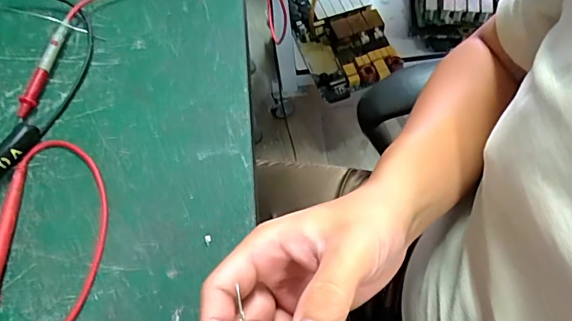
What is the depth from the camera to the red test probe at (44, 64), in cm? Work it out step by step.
Edges: (65, 20), (20, 119)
True span parallel to the image plane ≈ 9.3 cm
Span in pixels = sqrt((65 - 20)^2 + (119 - 20)^2) = 109 px
Focal length ≈ 440 px
Depth = focal length * true span / span in pixels = 440 * 9.3 / 109 = 37.5 cm
